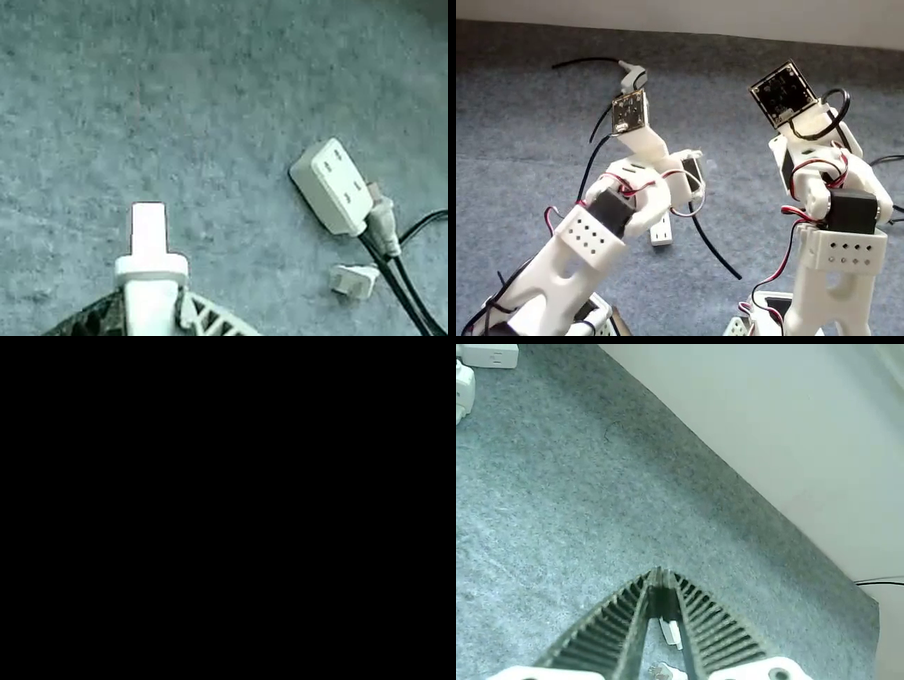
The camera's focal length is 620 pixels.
Could you work out the distance between the surface at (x=296, y=276) and the grey felt mat seen at (x=141, y=59)? Measure in m. No need to be exact.
approx. 0.15 m
Check whether the distance from the camera to the grey felt mat seen at (x=141, y=59) is below 0.15 m.
no
what is distance of the surface at (x=244, y=250) to the camera
Measure in m. No need to be exact.
approx. 0.33 m
Need the closer of the surface at (x=129, y=206) and the surface at (x=296, y=276) to the camera.
the surface at (x=129, y=206)
Depth of the surface at (x=260, y=107) from the viewer? Measure in m. No need to be exact.
approx. 0.36 m
